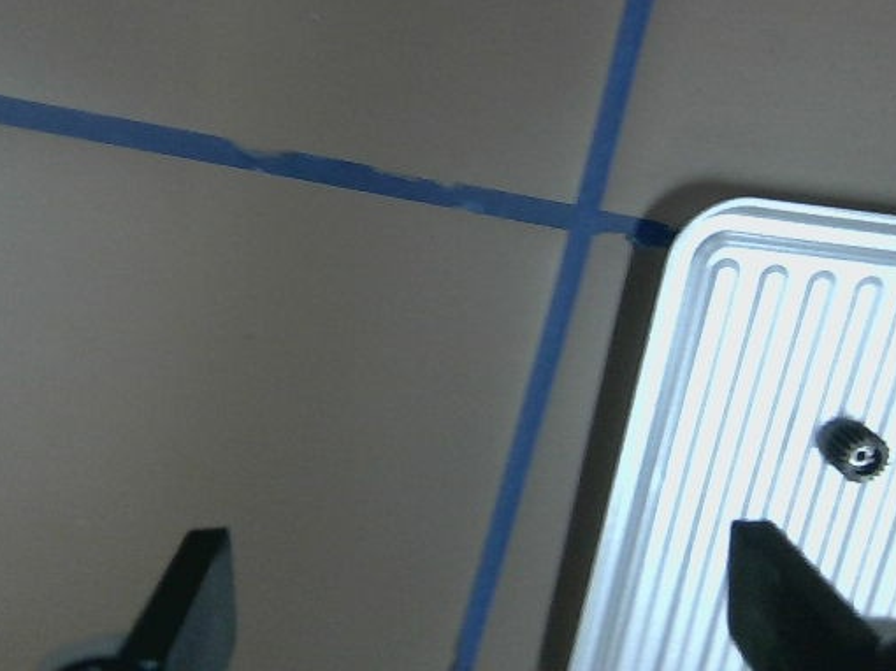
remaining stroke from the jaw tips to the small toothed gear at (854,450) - 6.5 in
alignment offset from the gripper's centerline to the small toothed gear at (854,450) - right 6.5 in, then down 1.6 in
